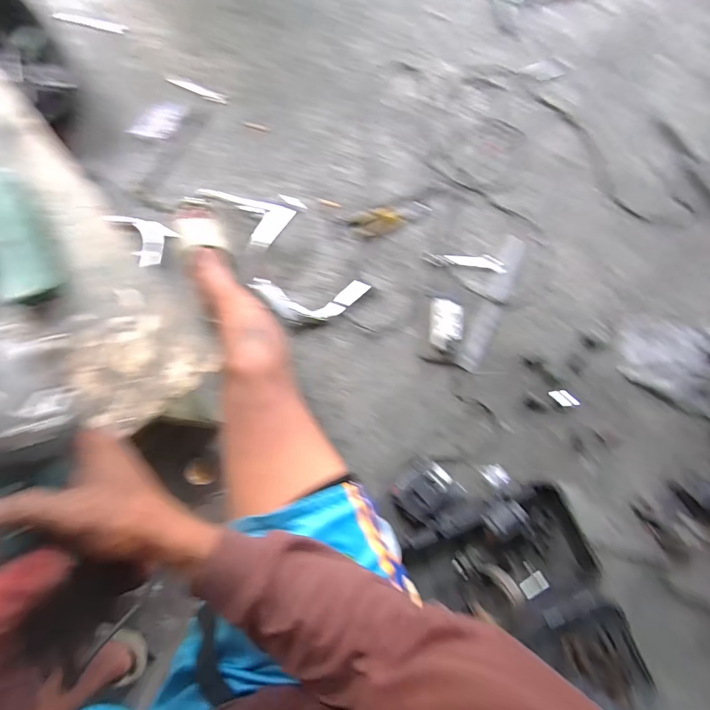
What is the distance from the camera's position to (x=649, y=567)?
902mm

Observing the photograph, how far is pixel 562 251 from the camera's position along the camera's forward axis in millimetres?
1031

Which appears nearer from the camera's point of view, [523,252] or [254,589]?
[254,589]

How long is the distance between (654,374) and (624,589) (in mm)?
471

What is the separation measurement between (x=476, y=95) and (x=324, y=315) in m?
0.744

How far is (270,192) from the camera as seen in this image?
3.284 ft

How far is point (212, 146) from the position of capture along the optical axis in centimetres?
104.8

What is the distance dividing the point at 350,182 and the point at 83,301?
0.714 m

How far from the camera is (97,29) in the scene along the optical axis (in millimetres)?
1067

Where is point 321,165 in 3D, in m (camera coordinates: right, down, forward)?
(-0.089, -0.472, 1.033)

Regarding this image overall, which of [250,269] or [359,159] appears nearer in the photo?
[250,269]

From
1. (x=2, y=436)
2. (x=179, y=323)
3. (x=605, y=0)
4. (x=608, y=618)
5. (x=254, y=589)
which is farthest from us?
(x=605, y=0)

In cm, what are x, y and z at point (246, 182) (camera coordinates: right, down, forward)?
(-27.1, -42.4, 100.5)

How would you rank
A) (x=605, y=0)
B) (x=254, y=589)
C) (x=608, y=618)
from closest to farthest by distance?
(x=254, y=589)
(x=608, y=618)
(x=605, y=0)

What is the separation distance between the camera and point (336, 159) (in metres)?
1.040

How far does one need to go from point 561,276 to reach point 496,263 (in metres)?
0.155

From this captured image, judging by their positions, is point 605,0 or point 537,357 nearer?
point 537,357

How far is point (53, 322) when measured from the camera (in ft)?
1.622

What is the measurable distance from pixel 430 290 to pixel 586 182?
1.527ft

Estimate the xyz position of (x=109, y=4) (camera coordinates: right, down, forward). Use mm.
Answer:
(-690, -982, 1117)

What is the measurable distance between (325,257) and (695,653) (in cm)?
111.9

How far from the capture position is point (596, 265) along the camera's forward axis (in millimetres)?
1024

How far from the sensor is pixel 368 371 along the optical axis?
95.2 cm
